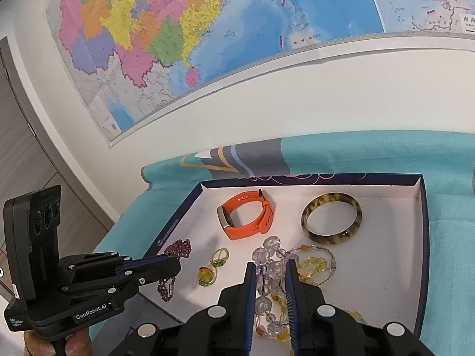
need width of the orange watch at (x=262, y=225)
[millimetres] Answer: ~61 millimetres
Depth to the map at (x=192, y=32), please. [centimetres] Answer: ~23.0 centimetres
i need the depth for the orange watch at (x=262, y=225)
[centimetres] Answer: ~23.9 centimetres
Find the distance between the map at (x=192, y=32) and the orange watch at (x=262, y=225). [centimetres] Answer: ~28.2 centimetres
